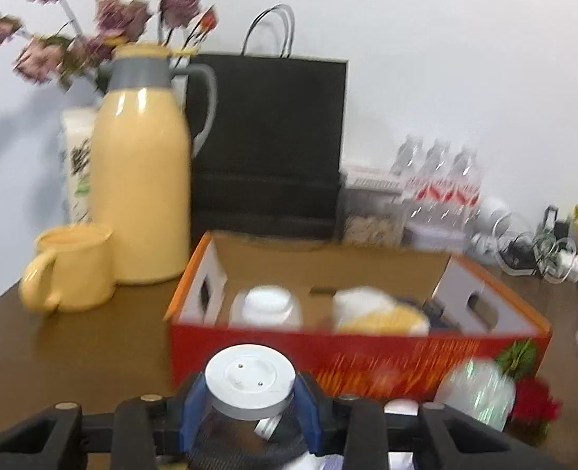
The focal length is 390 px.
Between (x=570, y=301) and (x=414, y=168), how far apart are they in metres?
0.396

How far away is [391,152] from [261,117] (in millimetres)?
282

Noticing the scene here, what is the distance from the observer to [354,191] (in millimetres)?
610

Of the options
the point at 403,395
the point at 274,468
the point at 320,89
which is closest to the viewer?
the point at 274,468

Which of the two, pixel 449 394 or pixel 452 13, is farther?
pixel 452 13

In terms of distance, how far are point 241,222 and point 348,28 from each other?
16.82 inches

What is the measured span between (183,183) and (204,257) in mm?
137

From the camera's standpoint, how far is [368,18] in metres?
0.669

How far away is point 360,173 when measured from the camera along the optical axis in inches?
23.48

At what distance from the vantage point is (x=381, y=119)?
72.4cm

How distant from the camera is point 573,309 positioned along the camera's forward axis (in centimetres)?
54.3

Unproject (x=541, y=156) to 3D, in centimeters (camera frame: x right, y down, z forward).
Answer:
(59.5, -20.2, 77.4)

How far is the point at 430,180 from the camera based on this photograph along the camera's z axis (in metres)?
0.715

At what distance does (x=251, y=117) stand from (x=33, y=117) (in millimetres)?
455

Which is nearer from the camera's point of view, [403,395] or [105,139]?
[403,395]

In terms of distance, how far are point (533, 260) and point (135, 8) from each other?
858mm

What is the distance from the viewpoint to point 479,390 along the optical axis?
244 mm

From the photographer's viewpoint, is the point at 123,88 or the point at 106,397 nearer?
the point at 106,397

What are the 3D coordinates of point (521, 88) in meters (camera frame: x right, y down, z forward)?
(0.527, -0.344, 0.728)

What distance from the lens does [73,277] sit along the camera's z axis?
38.3cm

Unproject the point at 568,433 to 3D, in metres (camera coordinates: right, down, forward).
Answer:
(0.261, 0.165, 0.254)

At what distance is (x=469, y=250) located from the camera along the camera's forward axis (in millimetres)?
782

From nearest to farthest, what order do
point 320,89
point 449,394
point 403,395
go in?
point 449,394 < point 403,395 < point 320,89
